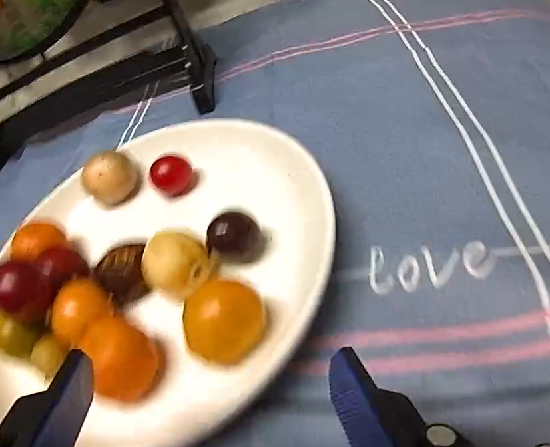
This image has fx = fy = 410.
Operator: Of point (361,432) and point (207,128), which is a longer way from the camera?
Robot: point (207,128)
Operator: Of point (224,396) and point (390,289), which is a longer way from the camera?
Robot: point (390,289)
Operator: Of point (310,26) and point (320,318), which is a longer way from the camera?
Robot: point (310,26)
